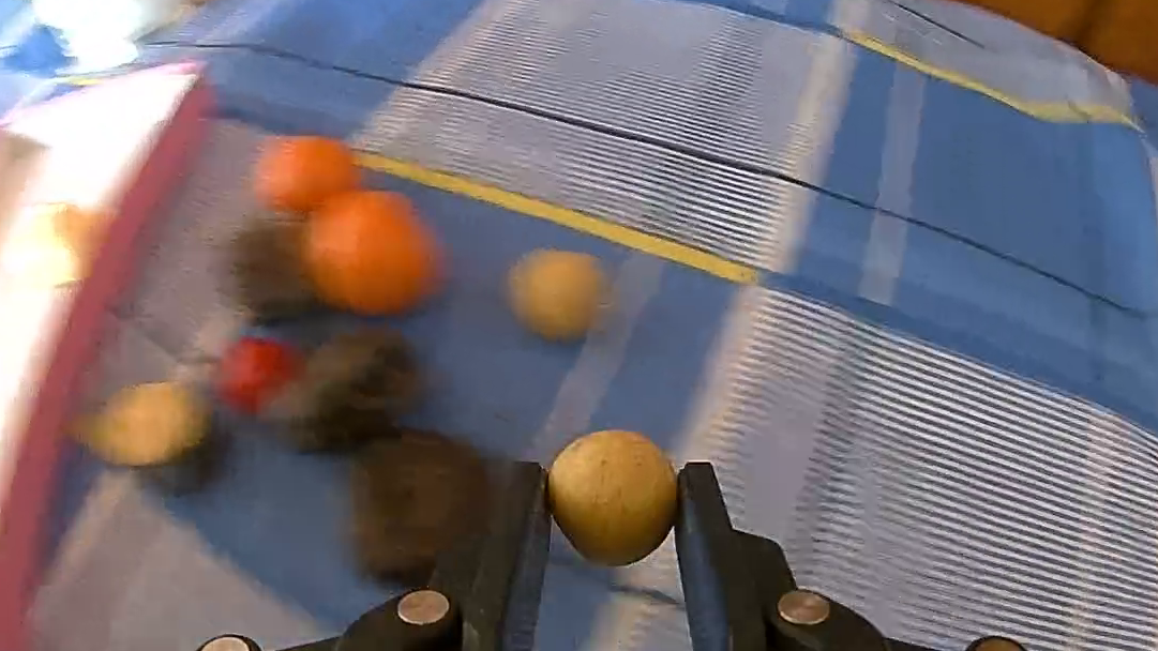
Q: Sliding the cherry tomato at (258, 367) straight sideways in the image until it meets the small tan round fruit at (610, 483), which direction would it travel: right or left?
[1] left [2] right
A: 2
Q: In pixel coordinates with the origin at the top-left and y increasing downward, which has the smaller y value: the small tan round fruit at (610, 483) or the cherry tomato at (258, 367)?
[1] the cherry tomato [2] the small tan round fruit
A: 1
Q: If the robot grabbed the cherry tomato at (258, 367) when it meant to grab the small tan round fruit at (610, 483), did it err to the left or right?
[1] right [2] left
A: 2
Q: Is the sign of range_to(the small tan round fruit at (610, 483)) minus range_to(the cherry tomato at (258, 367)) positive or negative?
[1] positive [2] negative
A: 2
